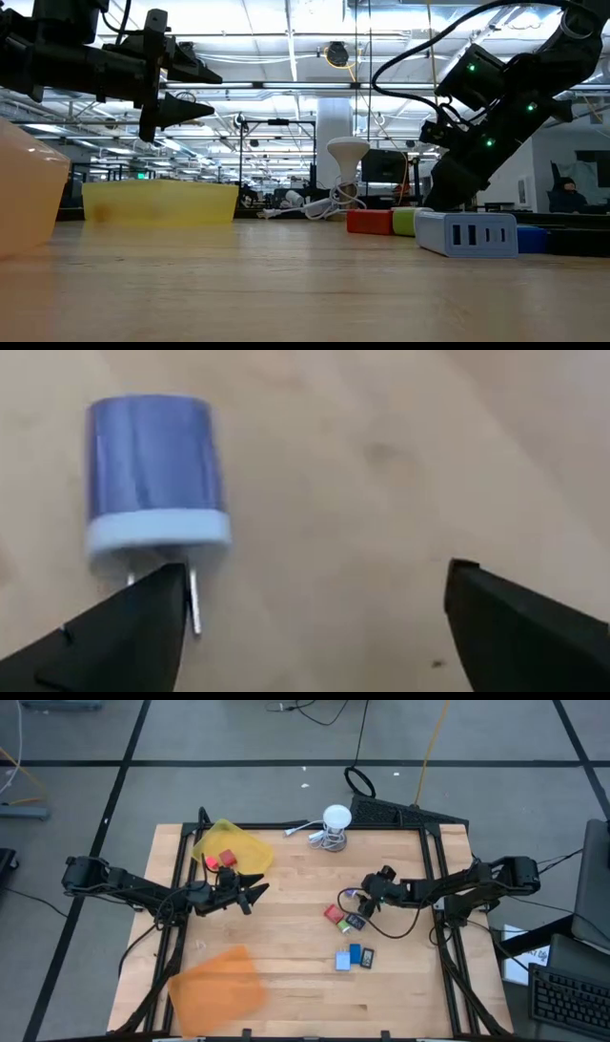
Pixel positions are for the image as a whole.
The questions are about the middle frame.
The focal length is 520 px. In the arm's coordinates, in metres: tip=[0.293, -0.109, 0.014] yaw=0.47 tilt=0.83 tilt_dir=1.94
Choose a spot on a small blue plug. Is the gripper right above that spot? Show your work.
Small blue plug: pixel (156, 473)
Where the gripper would land: (299, 605)
Offset right in the image ≈ -0.034 m
Offset up in the image ≈ 0.019 m
Image right, in the arm's axes = (cos(yaw), sin(yaw)) = (cos(0.47), sin(0.47)) = (0.892, 0.453)
Image up, in the arm's axes = (-sin(yaw), cos(yaw)) = (-0.453, 0.892)
Move = offset right × image right + offset up × image up = -0.034 × (0.892, 0.453) + 0.019 × (-0.453, 0.892) = (-0.039, 0.002) m
Goal = tip + move = (0.293, -0.109) + (-0.039, 0.002) = (0.254, -0.107) m
Length of the move = √((-0.039)² + 0.002²) = 0.039 m
Lined up (within 0.02 m)? 0.039 ≥ 0.02, so no
